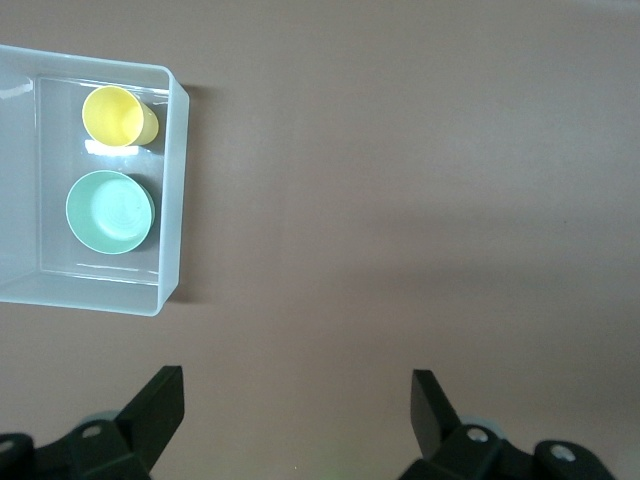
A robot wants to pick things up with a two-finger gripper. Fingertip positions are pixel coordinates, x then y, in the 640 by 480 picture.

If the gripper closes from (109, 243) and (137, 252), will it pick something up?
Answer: No

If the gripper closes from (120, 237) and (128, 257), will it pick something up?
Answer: Yes

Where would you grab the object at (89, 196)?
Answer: [[115, 234], [124, 259]]

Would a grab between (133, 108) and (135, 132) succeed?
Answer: No

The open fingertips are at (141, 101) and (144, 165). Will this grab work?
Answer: No

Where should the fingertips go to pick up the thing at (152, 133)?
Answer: [[127, 154], [141, 92]]

